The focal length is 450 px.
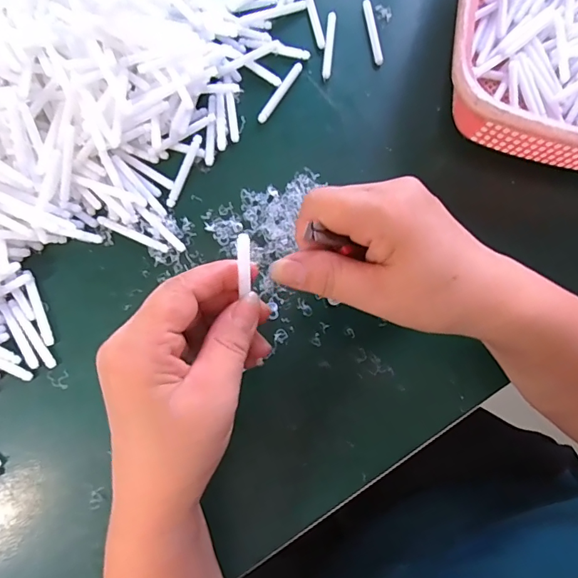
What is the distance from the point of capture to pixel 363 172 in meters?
0.353

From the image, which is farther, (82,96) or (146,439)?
(82,96)

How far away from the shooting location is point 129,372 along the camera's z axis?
203mm

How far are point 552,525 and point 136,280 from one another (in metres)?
0.303

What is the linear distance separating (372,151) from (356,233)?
15.4 centimetres

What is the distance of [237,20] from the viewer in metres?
0.366

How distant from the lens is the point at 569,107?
1.144ft

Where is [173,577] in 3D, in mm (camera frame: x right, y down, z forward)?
(-57, 141, 220)

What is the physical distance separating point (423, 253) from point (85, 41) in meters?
0.284

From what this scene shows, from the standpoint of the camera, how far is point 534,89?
348mm

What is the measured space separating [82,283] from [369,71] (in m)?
0.284

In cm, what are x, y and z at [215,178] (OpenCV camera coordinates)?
(-5.7, -8.7, 35.1)

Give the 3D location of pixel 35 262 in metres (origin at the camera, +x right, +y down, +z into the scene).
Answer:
(-0.189, -0.020, 0.336)

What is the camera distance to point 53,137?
326 millimetres

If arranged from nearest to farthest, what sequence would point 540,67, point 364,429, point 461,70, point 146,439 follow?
point 146,439 → point 461,70 → point 364,429 → point 540,67

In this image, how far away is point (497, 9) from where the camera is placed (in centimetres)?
35.8

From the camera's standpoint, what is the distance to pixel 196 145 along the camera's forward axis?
13.70 inches

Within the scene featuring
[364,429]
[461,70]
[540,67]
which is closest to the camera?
[461,70]

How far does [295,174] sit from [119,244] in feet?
0.475

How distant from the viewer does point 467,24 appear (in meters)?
0.289

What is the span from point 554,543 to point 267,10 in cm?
41.7

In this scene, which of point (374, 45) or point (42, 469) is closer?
point (42, 469)

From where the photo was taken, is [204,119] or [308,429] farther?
[204,119]
